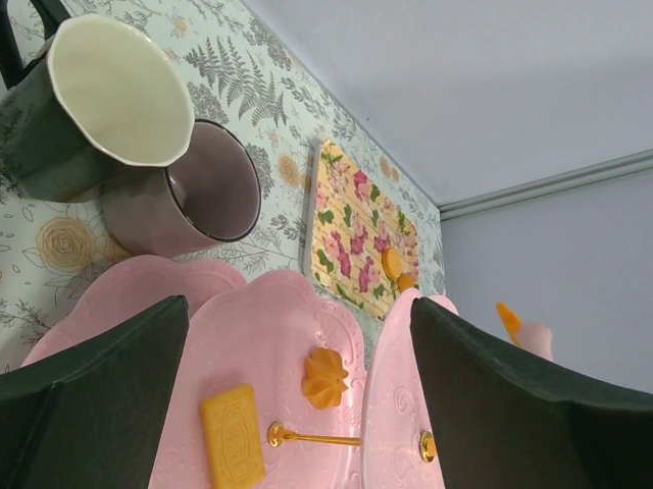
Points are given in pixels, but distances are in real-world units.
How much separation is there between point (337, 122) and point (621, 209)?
1.868ft

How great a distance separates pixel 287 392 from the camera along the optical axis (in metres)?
0.286

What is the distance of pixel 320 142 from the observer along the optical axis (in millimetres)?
592

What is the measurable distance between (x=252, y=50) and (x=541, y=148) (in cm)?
57.1

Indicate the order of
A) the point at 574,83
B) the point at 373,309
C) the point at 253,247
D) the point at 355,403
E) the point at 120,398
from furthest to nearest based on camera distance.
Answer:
1. the point at 574,83
2. the point at 373,309
3. the point at 253,247
4. the point at 355,403
5. the point at 120,398

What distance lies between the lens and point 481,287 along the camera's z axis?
925 mm

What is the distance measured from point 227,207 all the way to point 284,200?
0.554ft

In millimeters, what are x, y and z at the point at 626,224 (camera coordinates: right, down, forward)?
(547, -36, 819)

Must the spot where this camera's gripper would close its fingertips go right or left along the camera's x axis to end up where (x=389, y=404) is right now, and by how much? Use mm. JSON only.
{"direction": "right", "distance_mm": 36}

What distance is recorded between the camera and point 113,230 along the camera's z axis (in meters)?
0.314

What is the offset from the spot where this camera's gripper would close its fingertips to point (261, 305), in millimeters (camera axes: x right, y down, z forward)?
(-31, 17, 120)

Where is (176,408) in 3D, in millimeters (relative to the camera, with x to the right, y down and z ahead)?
(-75, 82, 214)

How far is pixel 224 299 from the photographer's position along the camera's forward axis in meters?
0.241

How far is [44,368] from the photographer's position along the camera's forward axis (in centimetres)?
8.2

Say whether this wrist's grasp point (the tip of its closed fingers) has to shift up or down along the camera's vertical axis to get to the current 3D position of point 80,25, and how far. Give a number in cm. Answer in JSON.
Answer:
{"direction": "up", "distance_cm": 12.9}

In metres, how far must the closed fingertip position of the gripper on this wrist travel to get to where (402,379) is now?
0.081

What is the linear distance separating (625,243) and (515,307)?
8.62 inches

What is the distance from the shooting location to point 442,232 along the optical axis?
1011mm

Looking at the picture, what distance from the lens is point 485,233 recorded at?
3.155 ft

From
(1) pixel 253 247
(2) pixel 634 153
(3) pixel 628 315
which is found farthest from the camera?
(2) pixel 634 153

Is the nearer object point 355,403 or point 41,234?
point 41,234

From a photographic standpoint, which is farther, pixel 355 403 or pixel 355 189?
pixel 355 189

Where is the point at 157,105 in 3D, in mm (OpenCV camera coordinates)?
(-103, -85, 263)

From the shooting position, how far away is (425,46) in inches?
24.15

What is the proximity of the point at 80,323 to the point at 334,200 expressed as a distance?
1.259 ft

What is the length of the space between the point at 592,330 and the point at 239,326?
75.1 cm

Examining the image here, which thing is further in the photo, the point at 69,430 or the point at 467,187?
the point at 467,187
